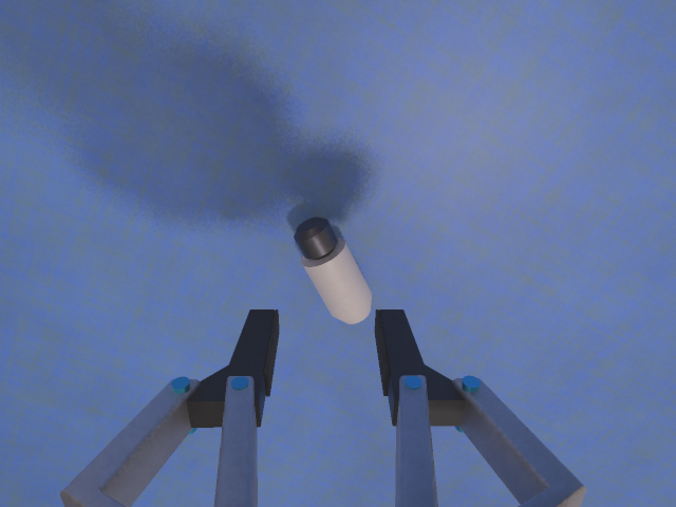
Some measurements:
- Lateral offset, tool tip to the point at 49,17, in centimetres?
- left 10 centimetres
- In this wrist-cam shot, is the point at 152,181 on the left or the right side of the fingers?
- left
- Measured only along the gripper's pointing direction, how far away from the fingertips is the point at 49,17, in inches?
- 2 inches
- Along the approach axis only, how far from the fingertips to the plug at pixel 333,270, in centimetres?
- 4 centimetres
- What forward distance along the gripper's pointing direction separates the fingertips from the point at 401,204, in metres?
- 0.06 metres
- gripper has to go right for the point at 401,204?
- yes
